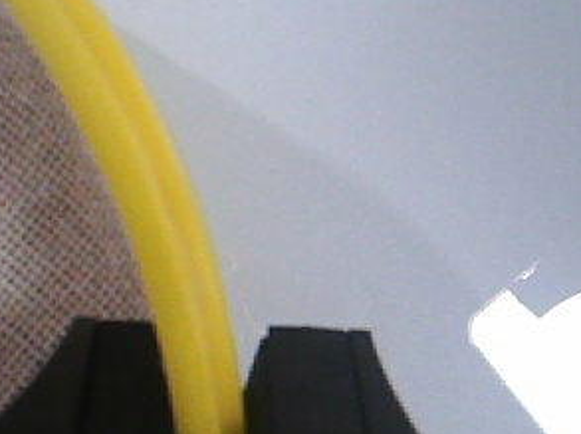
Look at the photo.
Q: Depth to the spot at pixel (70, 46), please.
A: 9.7 cm
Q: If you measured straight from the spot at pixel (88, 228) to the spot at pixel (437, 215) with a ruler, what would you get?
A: 11.6 cm
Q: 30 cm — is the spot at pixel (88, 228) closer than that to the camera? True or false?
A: true
